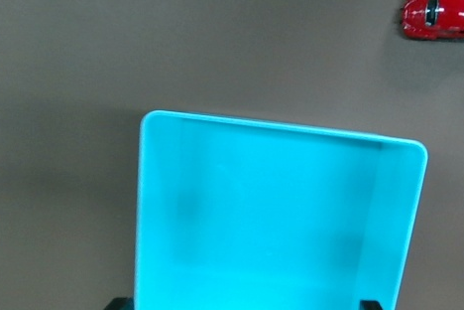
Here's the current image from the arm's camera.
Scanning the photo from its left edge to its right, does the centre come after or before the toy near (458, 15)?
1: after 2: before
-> 2: before
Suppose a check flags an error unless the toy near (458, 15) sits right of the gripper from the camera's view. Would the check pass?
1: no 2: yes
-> 2: yes
